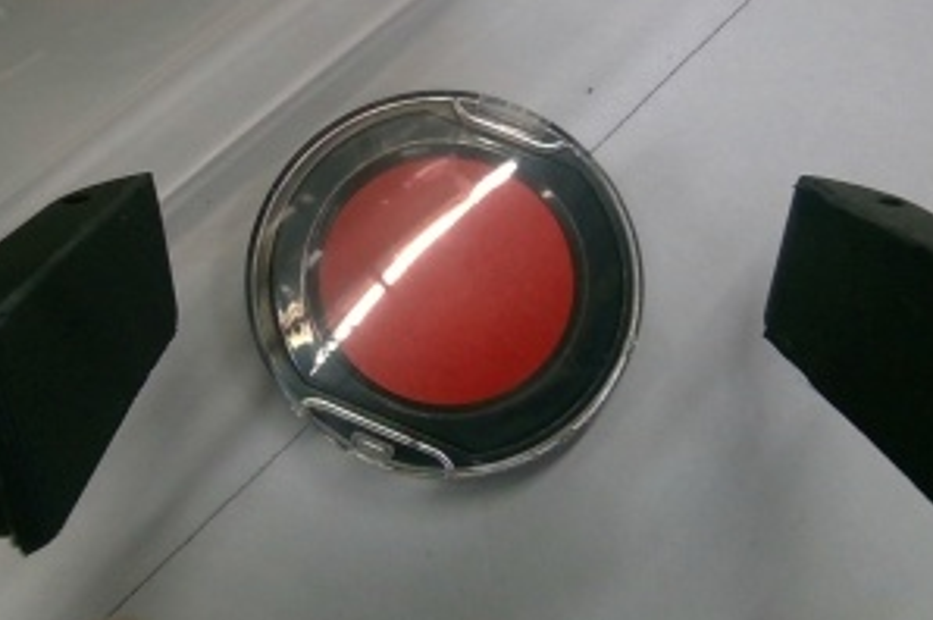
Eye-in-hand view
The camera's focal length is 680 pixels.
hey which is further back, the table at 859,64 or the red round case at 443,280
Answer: the table
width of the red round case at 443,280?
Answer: 6.2 centimeters
